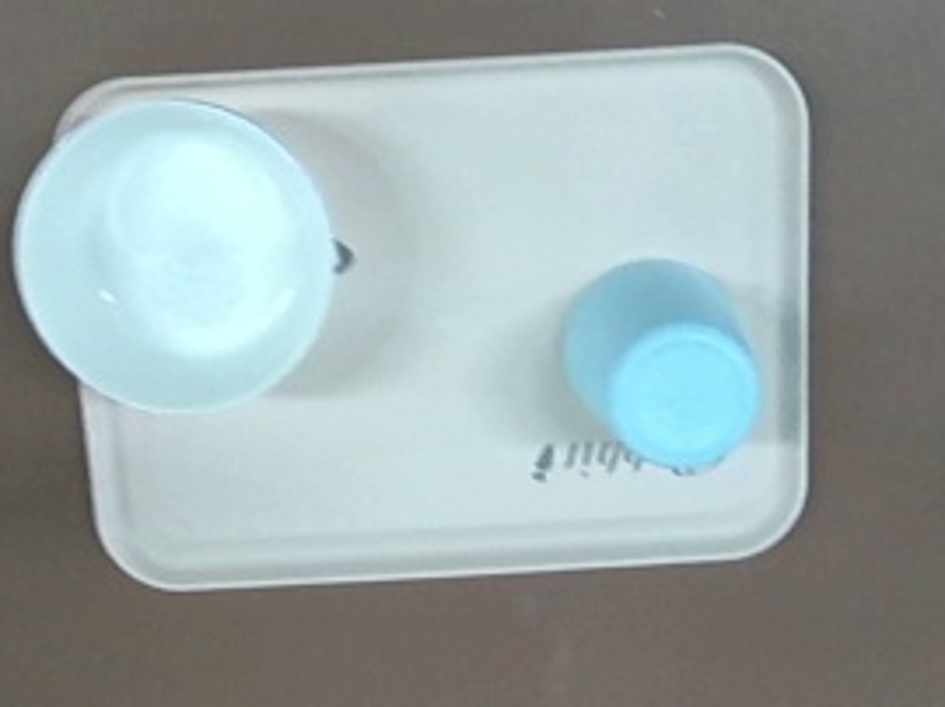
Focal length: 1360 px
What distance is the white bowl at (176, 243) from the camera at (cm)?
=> around 54.6 cm
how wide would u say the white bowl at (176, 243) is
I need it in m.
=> around 0.120 m
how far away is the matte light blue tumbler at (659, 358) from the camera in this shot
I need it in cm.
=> around 48.8 cm
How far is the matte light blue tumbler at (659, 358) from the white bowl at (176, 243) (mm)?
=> around 198 mm
